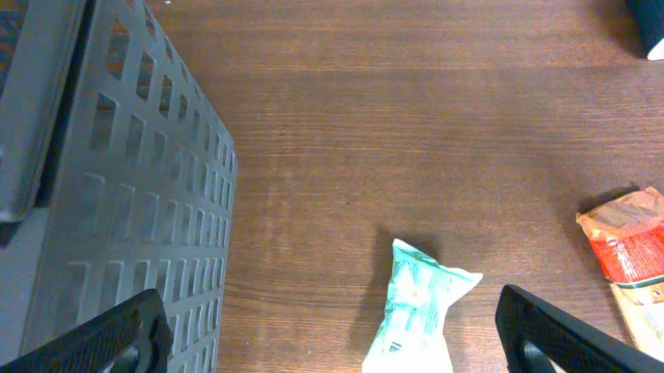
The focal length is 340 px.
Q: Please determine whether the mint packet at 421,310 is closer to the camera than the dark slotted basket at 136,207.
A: No
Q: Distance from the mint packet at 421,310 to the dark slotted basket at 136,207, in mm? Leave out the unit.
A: 248
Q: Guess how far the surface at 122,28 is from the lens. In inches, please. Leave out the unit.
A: 6.4
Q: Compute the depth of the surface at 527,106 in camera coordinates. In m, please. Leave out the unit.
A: 0.374
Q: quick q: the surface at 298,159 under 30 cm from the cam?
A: No
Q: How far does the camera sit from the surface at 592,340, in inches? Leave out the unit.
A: 2.5
